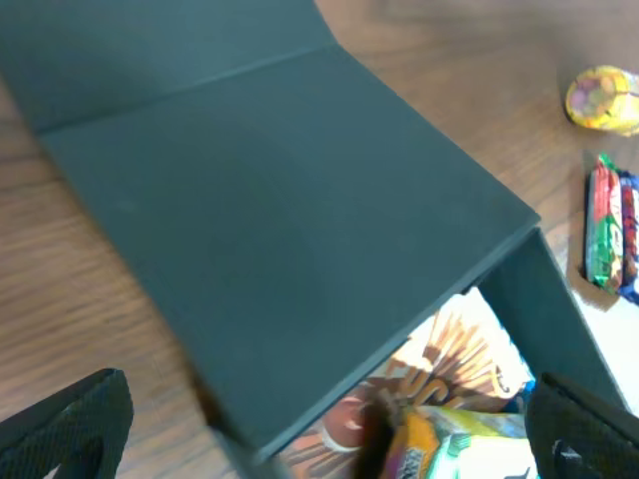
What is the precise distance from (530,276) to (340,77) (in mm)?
177

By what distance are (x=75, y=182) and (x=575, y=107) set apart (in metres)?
0.45

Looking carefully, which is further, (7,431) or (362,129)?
(362,129)

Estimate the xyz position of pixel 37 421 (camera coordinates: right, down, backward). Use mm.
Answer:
(-45, 29, -69)

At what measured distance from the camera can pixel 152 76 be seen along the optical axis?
0.24 meters

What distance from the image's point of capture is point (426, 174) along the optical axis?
254 mm

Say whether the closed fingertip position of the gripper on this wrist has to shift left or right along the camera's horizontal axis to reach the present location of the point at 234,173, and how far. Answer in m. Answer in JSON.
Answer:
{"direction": "left", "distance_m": 0.043}

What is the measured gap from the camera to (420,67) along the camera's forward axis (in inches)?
13.57

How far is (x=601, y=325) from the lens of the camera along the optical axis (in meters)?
0.39

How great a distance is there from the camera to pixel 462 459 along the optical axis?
0.18m

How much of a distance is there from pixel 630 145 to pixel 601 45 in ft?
0.41

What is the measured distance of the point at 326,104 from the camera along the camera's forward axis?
0.27 m

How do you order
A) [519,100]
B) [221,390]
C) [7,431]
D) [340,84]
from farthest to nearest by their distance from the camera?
[519,100] → [340,84] → [221,390] → [7,431]

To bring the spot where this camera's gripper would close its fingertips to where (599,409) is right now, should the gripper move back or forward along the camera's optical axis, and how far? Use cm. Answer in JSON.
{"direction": "back", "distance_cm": 2.3}

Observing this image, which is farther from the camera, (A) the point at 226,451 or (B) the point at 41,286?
(A) the point at 226,451

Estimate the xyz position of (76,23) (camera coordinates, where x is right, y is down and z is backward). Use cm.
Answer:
(-12.7, -11.3, -22.7)

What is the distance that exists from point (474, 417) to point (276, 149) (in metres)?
0.17

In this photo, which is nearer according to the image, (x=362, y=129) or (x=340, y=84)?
(x=362, y=129)

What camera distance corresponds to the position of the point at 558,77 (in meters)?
0.44

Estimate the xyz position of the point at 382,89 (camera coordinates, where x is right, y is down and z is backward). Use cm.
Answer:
(4.4, -10.4, -29.8)

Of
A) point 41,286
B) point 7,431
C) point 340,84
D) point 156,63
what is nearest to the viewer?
point 7,431

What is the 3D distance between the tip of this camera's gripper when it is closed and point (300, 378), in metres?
0.07

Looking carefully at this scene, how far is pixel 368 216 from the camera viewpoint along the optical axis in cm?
22.4

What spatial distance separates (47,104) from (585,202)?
0.45 meters

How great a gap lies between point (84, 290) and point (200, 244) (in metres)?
0.06

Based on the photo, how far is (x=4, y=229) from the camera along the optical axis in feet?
0.64

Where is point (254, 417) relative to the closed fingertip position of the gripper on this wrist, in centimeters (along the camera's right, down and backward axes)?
(-2.4, 3.0, -6.0)
